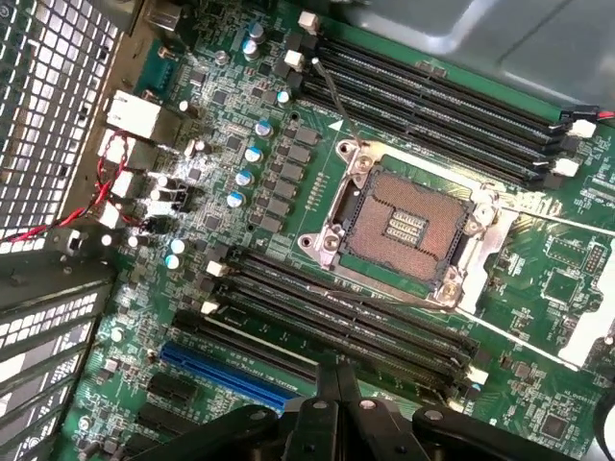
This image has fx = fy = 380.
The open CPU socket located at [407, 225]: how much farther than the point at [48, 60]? 2.6 in
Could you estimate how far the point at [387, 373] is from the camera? 8.2 in
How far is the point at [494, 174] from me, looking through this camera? 8.0 in
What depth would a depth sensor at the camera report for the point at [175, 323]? 8.3 in
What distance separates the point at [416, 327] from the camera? 8.2 in
